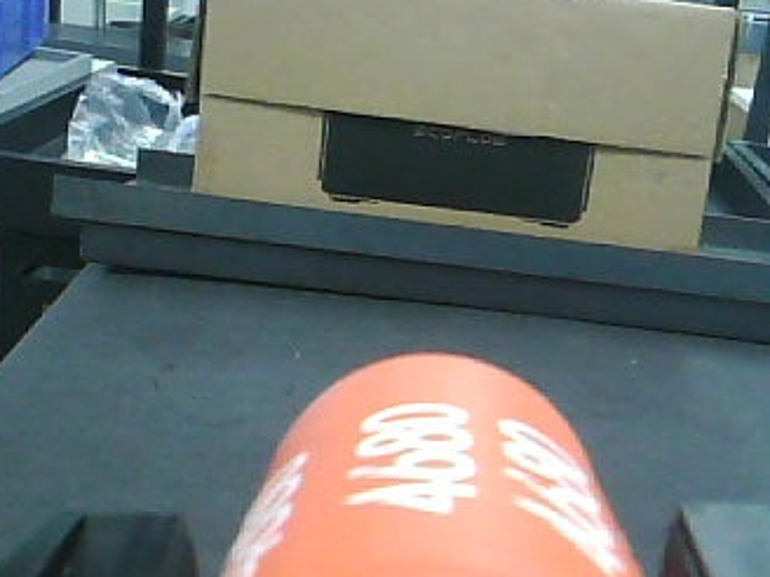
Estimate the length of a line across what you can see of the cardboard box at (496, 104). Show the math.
Real size ≈ 44.9 cm
Edge pixels: (203, 66), (720, 133)
Size in pixels = √((720 - 203)² + (133 - 66)²) = 521 px
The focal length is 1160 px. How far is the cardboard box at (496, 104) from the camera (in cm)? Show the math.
Distance = focal length × real size / size in pixels = 1160 × 44.9 / 521 = 100.0 cm
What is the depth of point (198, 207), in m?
1.003
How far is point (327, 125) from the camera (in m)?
1.010
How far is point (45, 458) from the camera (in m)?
0.727
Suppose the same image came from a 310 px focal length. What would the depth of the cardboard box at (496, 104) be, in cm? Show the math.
Distance = focal length × real size / size in pixels = 310 × 44.9 / 521 = 26.7 cm
